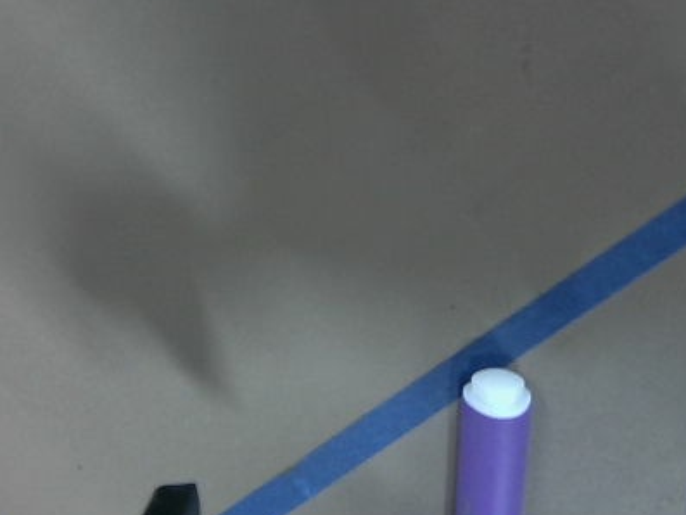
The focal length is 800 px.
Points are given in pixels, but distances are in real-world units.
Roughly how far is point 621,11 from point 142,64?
9.9 cm

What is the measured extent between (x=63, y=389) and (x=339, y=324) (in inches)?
2.60

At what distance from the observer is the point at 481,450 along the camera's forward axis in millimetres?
180

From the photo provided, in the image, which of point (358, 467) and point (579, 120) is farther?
point (358, 467)

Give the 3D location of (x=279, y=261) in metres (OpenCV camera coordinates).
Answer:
(-0.014, 0.001, 0.179)

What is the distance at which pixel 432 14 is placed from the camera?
0.160 meters

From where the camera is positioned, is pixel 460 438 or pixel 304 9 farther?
pixel 460 438

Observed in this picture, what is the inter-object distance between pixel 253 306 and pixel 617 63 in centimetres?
9.5

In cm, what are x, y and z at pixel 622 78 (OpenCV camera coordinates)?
(5.8, -3.7, 16.3)

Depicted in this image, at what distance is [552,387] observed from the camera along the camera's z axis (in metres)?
0.187

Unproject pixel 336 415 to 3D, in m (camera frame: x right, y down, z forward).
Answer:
(-0.002, 0.037, 0.191)

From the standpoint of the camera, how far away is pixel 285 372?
0.187 m

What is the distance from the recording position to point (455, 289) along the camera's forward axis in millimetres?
180

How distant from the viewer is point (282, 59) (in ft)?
0.539

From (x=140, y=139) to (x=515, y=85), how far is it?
80mm

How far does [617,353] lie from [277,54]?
4.02 inches

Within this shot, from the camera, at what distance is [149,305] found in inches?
7.20

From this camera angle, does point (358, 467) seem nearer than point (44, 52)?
No

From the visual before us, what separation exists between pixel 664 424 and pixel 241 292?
0.342ft

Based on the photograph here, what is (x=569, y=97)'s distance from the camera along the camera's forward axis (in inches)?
6.50

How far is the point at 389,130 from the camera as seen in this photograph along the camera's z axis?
0.168 m
